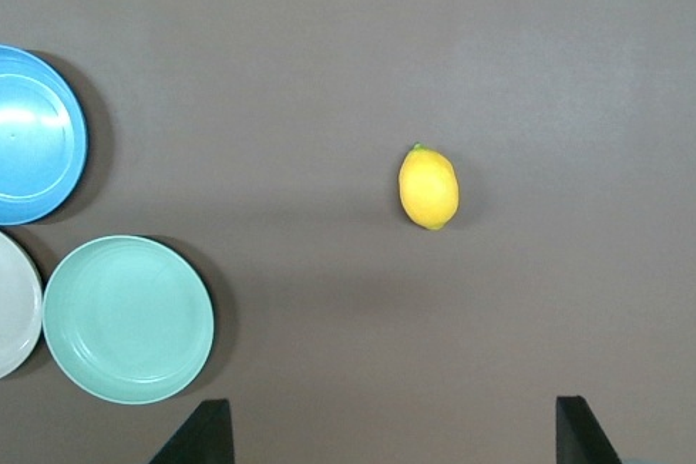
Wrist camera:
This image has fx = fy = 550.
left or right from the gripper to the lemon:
Right.
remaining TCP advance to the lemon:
40 centimeters.
